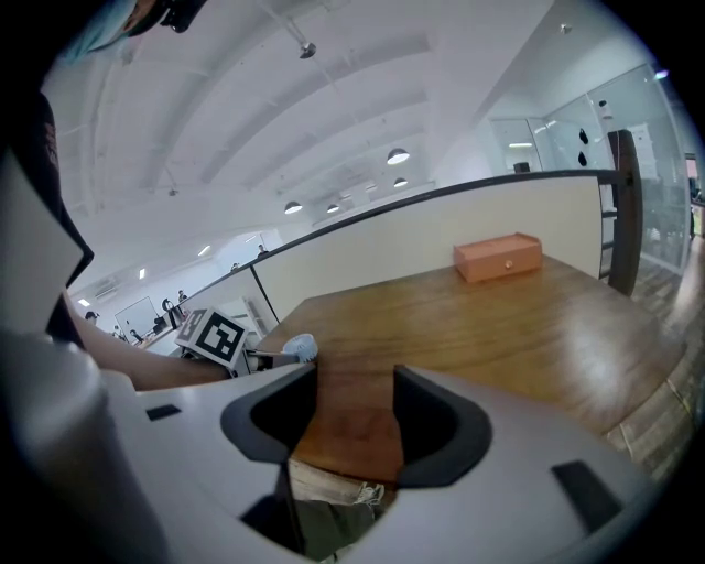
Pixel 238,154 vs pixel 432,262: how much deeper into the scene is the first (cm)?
208 cm.
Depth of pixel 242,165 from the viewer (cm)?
301 cm.
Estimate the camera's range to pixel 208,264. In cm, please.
488 cm.
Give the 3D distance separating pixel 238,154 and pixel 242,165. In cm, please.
37 cm.
